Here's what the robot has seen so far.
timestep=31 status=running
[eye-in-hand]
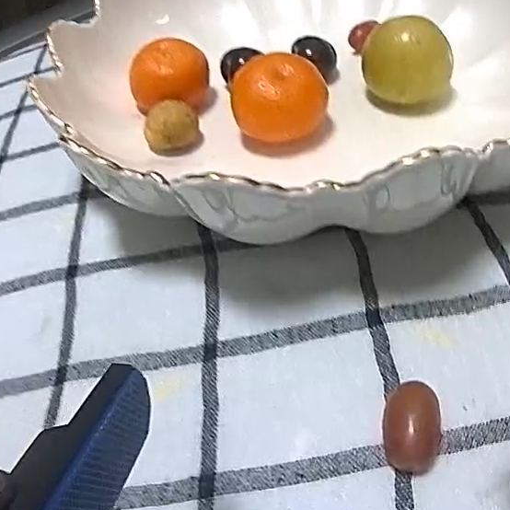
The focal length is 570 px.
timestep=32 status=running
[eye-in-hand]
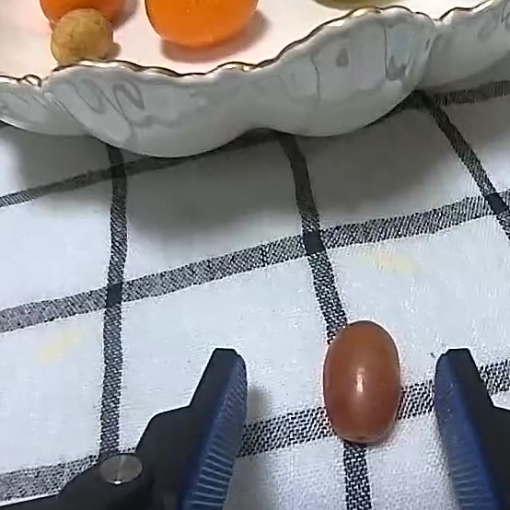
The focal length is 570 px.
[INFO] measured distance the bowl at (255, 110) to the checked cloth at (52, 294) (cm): 8.6
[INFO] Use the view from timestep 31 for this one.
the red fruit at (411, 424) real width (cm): 1.8
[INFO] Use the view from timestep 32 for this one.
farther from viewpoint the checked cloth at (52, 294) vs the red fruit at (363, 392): checked cloth
